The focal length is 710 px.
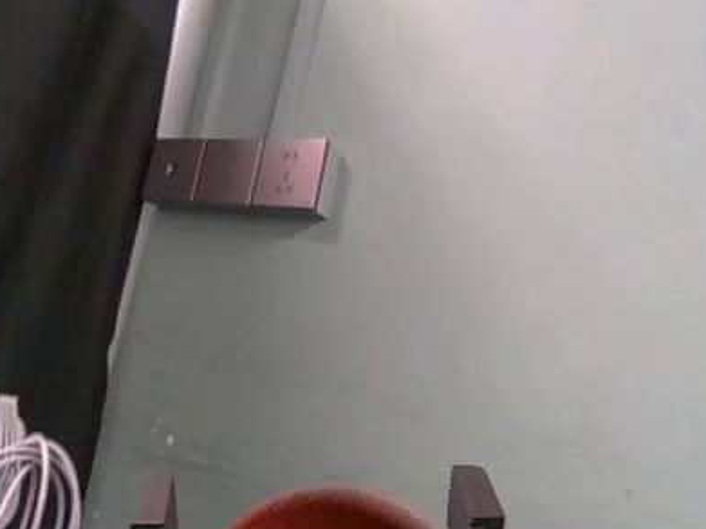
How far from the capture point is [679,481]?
64.6cm

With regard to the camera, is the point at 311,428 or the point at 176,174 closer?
the point at 311,428

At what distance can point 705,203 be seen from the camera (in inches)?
26.83

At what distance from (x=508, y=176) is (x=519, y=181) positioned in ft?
0.042

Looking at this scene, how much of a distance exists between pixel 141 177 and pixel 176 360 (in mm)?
244

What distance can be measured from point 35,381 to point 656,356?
0.668 m

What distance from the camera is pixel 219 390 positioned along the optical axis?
2.737 feet

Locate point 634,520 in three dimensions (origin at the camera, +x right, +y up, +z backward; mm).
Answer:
(239, -220, -653)

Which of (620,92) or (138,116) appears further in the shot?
(138,116)

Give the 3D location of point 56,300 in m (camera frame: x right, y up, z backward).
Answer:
(-0.362, -0.045, -0.836)

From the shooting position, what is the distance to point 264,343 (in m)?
0.824

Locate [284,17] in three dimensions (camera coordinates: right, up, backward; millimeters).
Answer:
(-90, 324, -913)

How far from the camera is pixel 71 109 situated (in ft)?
2.795

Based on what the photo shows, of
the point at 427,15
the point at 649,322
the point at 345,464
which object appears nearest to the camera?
the point at 649,322

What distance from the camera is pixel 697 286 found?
671mm

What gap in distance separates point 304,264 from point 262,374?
0.135 meters

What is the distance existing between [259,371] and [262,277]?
0.110 meters

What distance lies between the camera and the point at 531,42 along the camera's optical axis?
0.774 meters

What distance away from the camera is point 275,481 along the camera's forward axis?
78.3 cm

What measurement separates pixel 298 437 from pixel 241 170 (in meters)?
0.316

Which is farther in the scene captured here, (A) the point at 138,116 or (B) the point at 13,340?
(A) the point at 138,116

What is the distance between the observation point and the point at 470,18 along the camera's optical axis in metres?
0.807

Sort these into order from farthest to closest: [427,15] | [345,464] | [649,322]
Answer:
[427,15] → [345,464] → [649,322]
